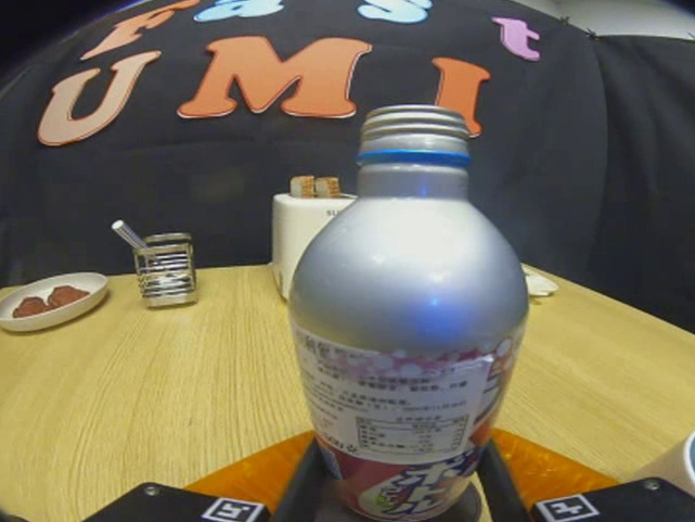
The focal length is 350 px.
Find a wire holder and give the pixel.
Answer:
[165, 268]

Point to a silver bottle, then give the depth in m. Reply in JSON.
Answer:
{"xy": [408, 287], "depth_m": 0.074}

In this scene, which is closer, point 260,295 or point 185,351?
point 185,351

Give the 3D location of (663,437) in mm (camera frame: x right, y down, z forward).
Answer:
(235, 142, 152)

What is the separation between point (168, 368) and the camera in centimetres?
25.7

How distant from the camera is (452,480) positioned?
0.093 m

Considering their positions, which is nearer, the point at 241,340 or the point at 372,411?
the point at 372,411

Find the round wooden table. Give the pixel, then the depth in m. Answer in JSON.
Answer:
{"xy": [121, 395], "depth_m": 0.216}

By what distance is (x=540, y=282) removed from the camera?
19.50 inches

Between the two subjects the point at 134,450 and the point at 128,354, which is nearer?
the point at 134,450

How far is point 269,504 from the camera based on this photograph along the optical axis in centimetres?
7.6

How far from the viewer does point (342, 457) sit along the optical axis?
3.74 inches

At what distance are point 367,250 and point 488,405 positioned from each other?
5.8cm

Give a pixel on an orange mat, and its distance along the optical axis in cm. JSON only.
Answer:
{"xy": [241, 480], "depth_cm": 8.9}

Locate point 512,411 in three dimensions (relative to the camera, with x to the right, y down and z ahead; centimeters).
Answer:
(11.5, 12.0, 20.9)

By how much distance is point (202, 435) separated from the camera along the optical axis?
0.182 m

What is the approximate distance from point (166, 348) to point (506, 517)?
1.017 ft

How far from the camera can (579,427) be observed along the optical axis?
7.25 inches

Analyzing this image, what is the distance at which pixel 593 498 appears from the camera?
0.172 ft

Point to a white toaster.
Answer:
[306, 232]

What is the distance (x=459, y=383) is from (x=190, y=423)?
196 mm

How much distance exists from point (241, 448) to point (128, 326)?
0.810 ft
